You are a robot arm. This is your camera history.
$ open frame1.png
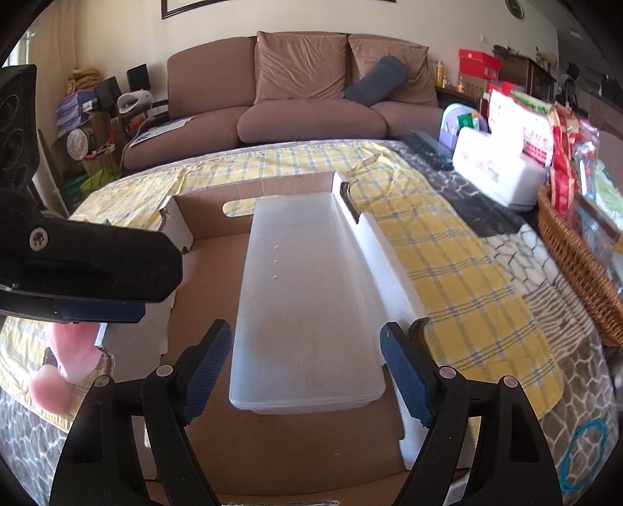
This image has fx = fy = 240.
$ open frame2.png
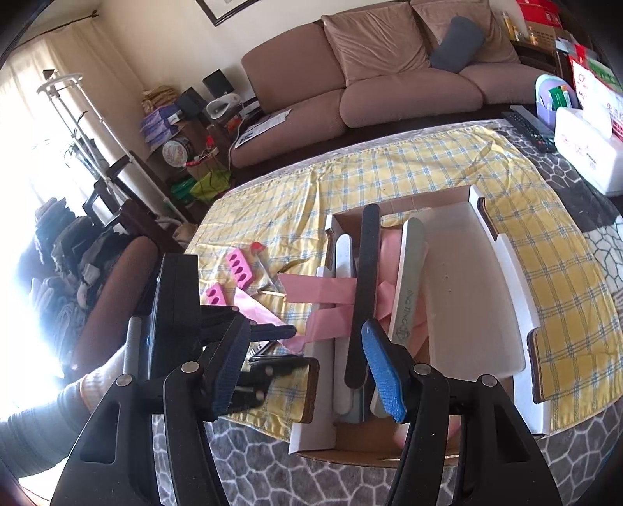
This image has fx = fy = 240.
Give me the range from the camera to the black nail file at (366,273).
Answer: 202 mm
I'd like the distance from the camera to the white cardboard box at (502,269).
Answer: 155 mm
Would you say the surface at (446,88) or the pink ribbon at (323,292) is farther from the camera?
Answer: the surface at (446,88)
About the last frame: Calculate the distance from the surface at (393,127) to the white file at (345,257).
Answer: 846 mm
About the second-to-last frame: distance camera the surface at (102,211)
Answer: 341 mm
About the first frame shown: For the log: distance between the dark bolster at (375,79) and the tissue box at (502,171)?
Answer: 1127 mm
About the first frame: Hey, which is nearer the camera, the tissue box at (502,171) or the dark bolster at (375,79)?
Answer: the tissue box
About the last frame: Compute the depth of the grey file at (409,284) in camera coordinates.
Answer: 183 mm
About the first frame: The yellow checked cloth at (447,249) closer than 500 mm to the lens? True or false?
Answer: true
